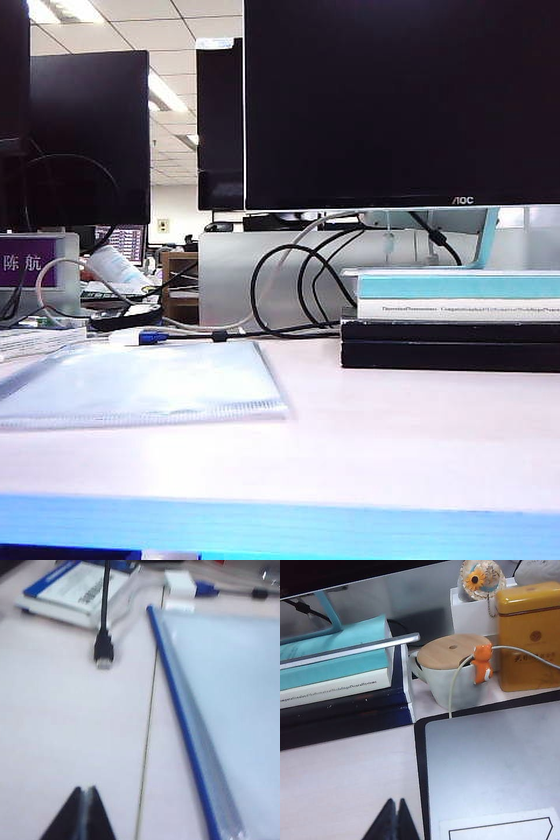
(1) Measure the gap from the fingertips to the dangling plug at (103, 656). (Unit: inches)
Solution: Something like 10.4 inches.
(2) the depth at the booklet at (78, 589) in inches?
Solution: Close to 17.5 inches.
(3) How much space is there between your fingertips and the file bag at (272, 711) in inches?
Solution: It's 11.3 inches.
